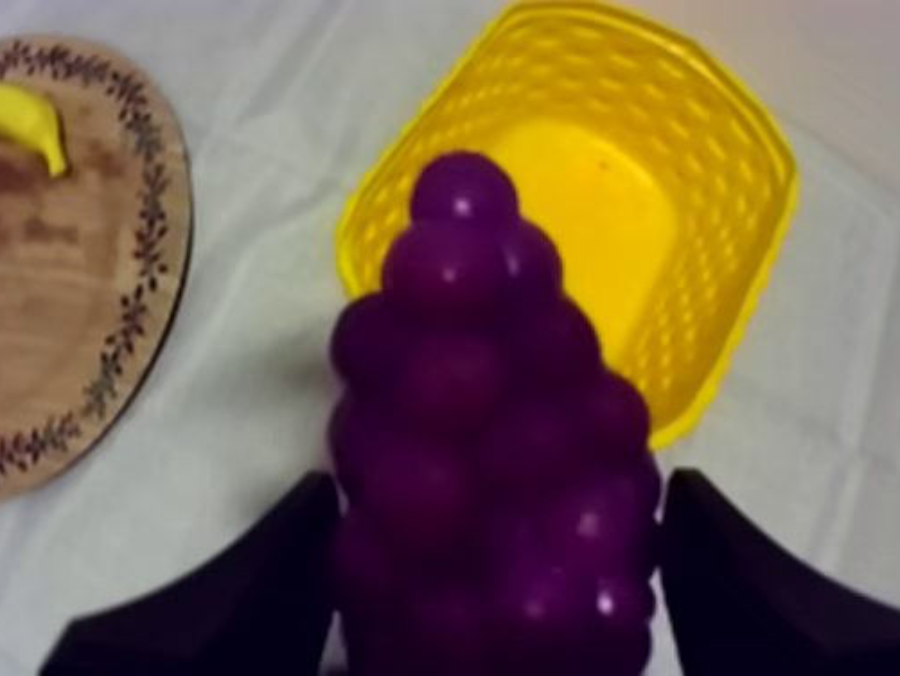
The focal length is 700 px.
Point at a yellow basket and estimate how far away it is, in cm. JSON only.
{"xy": [631, 137], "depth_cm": 41.5}
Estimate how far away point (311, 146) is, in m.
0.391
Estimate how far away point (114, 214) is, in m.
0.351
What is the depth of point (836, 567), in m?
0.399
